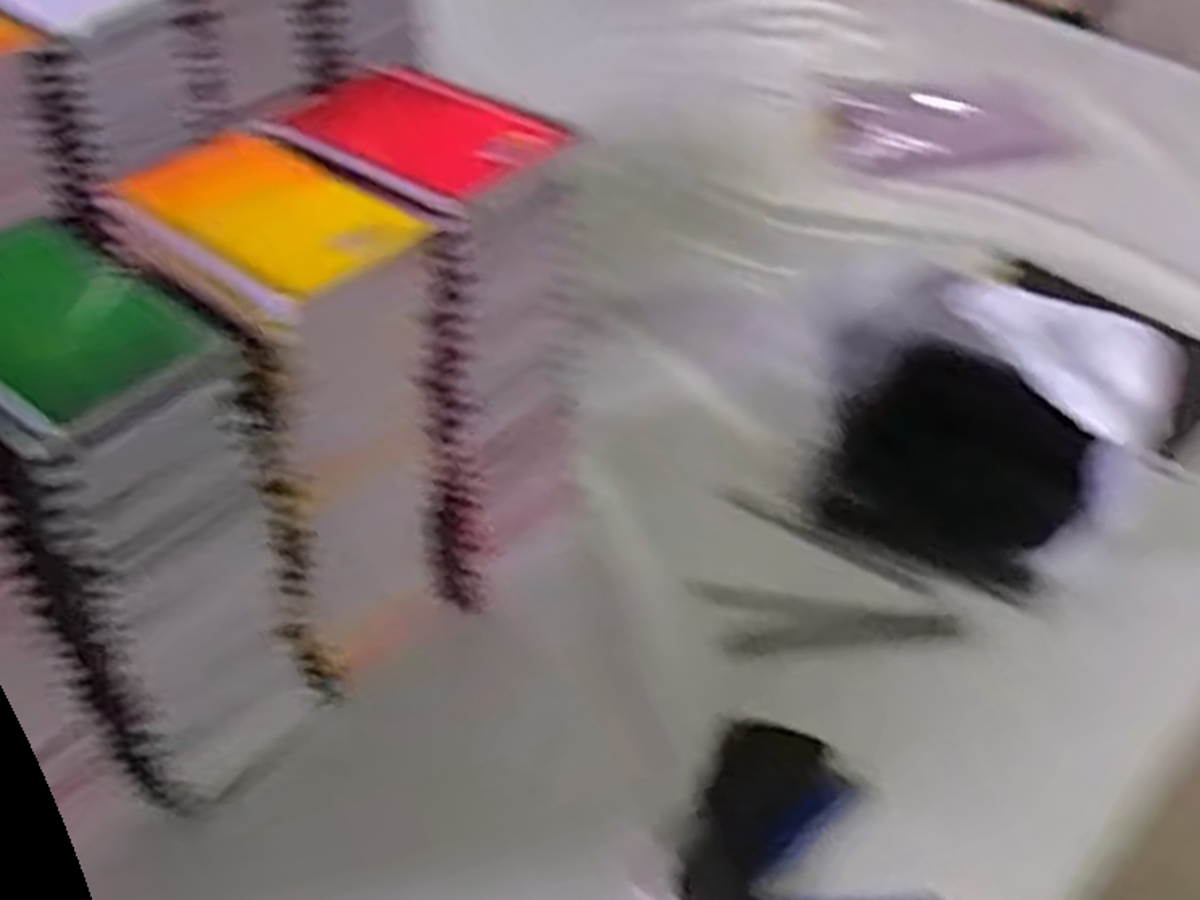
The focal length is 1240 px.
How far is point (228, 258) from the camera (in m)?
0.579
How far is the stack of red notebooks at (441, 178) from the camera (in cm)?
68.5
